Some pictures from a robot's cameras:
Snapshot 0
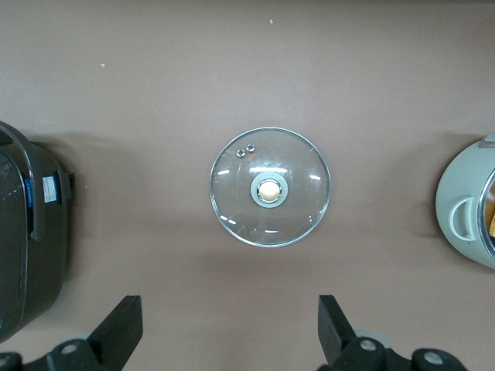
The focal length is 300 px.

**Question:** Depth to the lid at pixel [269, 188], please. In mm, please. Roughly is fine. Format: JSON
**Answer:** {"result_mm": 567}

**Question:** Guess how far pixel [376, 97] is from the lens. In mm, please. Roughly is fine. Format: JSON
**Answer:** {"result_mm": 574}

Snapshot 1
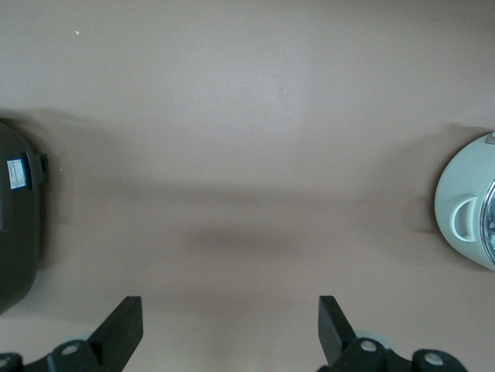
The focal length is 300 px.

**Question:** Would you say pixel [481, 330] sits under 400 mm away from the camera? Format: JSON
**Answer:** {"result": false}

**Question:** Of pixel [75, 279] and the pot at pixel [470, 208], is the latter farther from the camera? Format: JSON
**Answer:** {"result": false}

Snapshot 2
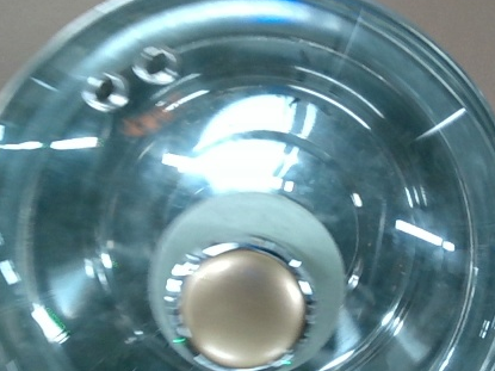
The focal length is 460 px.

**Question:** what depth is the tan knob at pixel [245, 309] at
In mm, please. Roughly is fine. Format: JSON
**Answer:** {"result_mm": 140}

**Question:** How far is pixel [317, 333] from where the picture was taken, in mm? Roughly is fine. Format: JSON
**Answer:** {"result_mm": 148}

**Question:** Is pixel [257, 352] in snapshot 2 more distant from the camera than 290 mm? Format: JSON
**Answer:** {"result": false}

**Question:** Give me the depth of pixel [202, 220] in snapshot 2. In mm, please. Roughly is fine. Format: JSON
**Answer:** {"result_mm": 155}

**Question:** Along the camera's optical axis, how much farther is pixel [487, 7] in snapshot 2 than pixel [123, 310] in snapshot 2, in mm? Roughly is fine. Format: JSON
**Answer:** {"result_mm": 85}

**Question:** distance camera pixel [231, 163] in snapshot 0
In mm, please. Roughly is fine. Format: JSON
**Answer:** {"result_mm": 597}

